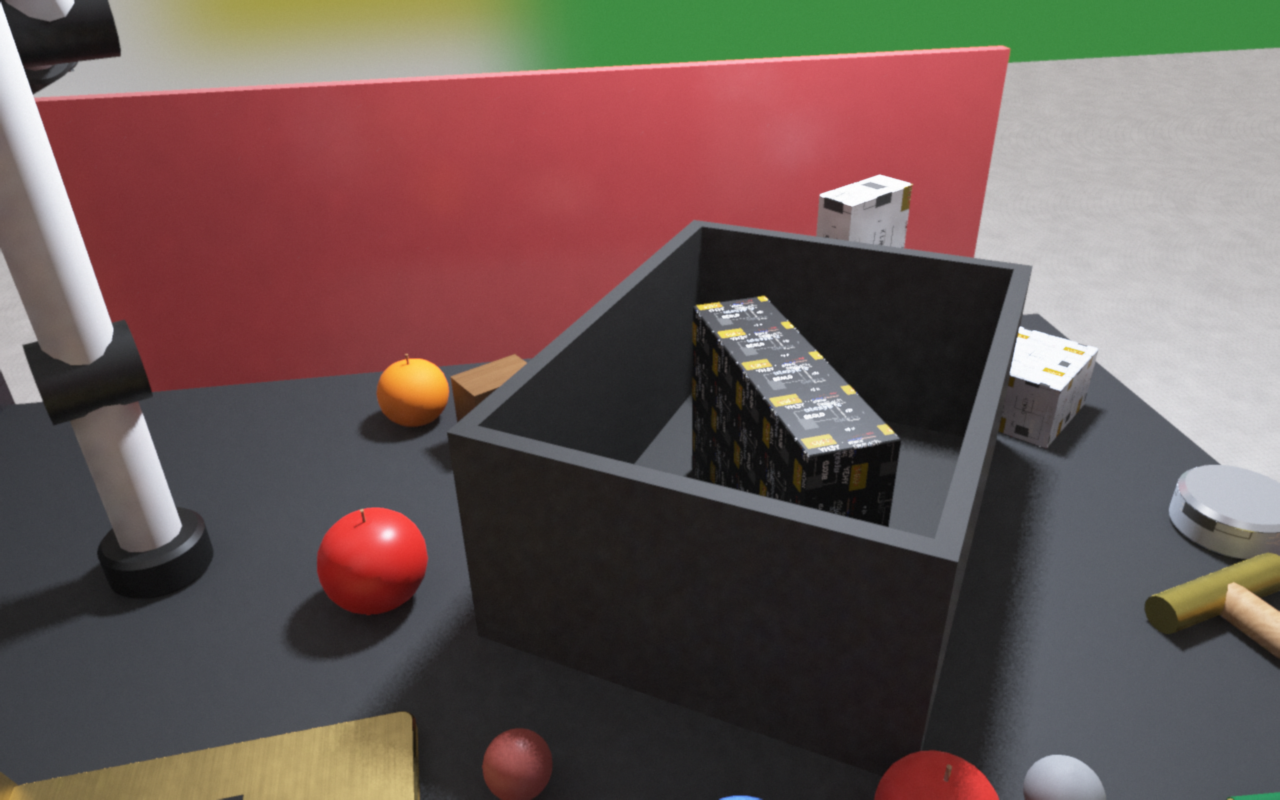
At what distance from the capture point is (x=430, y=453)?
2.778 feet

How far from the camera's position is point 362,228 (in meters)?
1.09

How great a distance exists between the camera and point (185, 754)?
0.55 meters

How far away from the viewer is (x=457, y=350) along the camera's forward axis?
1.19m

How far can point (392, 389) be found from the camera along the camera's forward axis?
33.49 inches

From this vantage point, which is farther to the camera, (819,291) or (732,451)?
(819,291)

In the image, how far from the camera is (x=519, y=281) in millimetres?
1153

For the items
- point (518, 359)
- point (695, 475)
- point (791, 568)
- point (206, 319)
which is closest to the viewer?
point (791, 568)

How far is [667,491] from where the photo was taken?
20.00 inches

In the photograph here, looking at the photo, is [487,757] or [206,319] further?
[206,319]

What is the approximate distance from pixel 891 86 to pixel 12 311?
2.56 metres

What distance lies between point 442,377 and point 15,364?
200.6cm

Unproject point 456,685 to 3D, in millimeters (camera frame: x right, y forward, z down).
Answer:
(-121, 610, 188)

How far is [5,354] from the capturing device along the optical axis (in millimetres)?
2375

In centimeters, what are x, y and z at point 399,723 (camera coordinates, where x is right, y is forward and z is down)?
(-14.8, 56.9, 19.9)

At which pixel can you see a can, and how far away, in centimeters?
[1228, 511], 69.3 centimeters

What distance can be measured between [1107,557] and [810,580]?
338 millimetres

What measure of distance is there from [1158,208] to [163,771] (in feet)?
11.10
